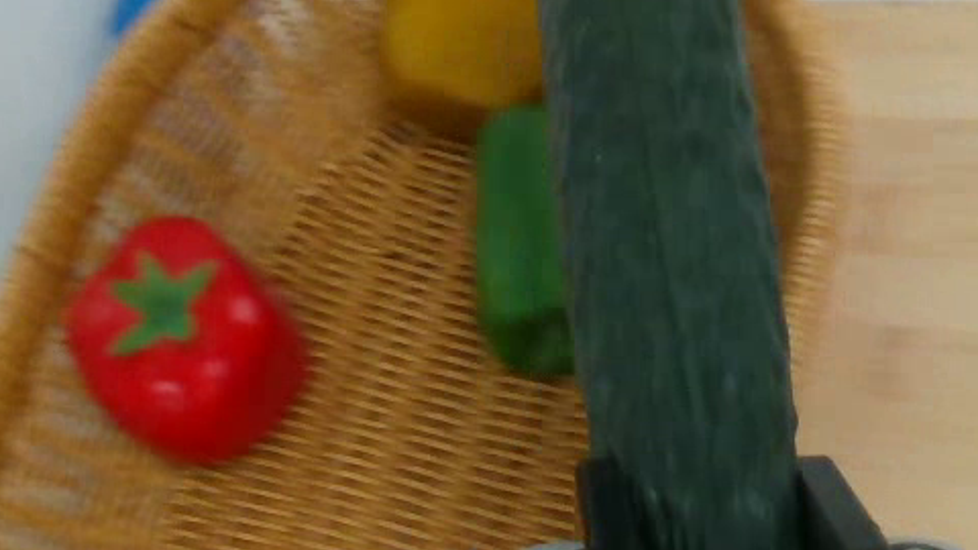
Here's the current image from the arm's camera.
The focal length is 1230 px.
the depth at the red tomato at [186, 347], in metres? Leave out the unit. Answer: 0.384
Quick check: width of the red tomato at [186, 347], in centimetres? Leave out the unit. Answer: 7.5
